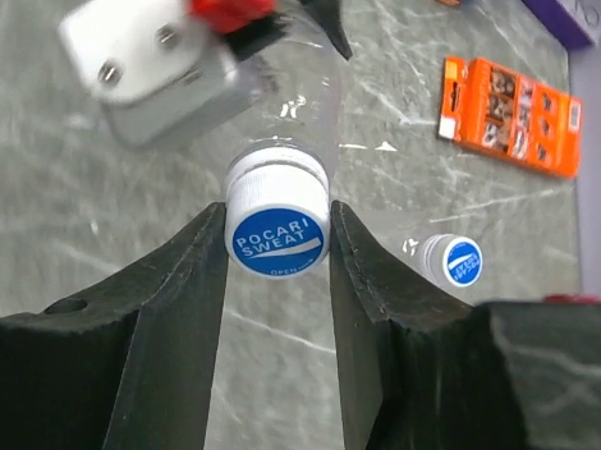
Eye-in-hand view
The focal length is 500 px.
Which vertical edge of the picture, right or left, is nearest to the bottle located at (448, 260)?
Right

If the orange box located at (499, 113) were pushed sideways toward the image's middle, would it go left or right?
Left

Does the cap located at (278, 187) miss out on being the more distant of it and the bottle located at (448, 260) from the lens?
Yes

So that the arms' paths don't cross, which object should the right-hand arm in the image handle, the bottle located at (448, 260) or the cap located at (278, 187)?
The bottle

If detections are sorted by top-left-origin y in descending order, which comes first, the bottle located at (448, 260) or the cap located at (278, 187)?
The bottle

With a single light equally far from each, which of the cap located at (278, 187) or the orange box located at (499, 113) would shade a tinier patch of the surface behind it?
The cap

